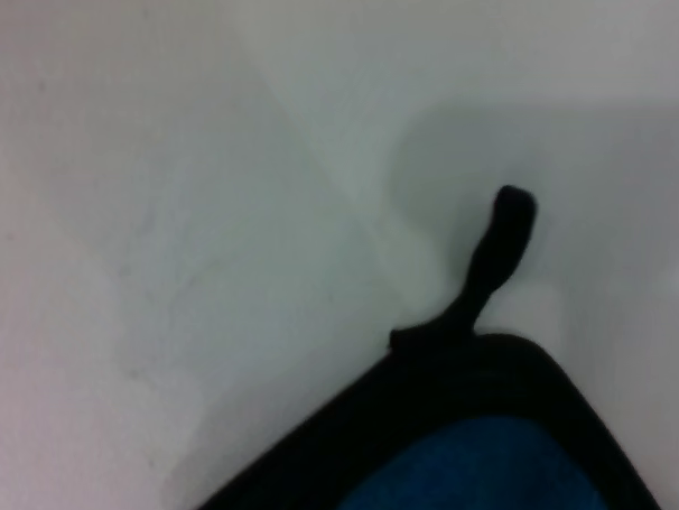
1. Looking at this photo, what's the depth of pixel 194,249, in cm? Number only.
17.2
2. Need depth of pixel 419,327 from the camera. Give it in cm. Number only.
18.3
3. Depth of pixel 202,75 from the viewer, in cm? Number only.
17.7
